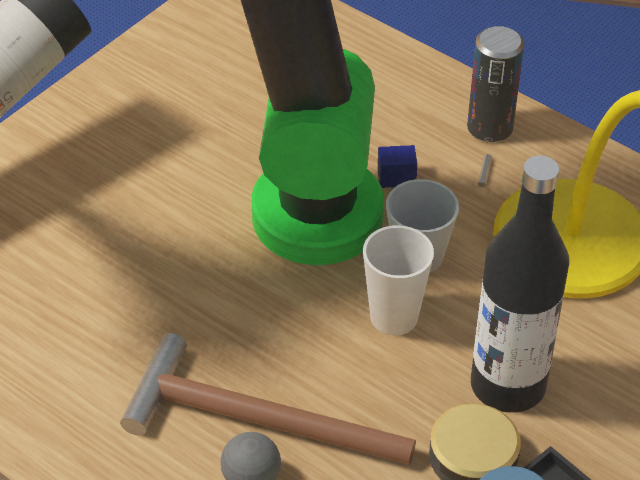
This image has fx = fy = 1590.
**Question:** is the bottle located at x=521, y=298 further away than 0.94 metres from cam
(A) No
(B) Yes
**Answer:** (B) Yes

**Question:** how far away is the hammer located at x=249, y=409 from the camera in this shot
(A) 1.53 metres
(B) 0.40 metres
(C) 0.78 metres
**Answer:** (A) 1.53 metres

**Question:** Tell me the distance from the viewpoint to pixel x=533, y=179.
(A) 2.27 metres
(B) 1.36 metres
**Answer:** (B) 1.36 metres

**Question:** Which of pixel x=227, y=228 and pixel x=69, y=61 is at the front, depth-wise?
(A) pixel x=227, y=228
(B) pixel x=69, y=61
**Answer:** (A) pixel x=227, y=228

